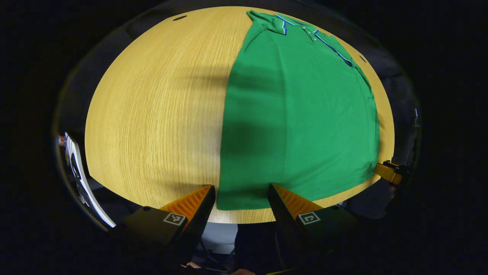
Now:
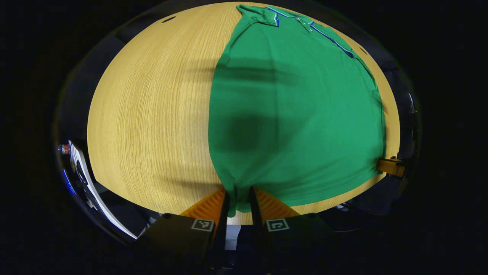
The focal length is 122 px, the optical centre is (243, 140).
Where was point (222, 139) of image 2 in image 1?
[235, 135]
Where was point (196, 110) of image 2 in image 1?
[210, 107]
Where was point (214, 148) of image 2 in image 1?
[226, 143]
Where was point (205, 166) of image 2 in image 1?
[215, 162]
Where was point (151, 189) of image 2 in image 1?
[153, 185]
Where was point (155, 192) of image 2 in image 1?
[157, 189]
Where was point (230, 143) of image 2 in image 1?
[242, 139]
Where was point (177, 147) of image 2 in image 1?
[188, 141]
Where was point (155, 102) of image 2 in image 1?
[167, 96]
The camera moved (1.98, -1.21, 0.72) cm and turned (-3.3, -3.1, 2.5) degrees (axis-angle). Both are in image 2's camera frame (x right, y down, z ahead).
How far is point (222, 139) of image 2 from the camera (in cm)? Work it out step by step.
Same point in image 1: (235, 135)
Lens distortion: small
With the camera's turn undone = (235, 135) rotated by (3.3, 3.1, -2.5) degrees = (241, 128)
Shift in x = 241 − 222 = 19 px
Pixels from centre = 241 − 243 = -2 px
Depth = (focal length × move right − pixels from centre × move ahead) / shift = (122 × 1.98 − (-2) × 0.72) / 19 = (241.56 − (-1.44)) / 19 = 243 / 19 = 12.8 cm
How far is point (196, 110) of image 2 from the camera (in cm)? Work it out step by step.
Same point in image 1: (210, 107)
Lens distortion: too large to triangulate
Depth ≈ 12.5 cm
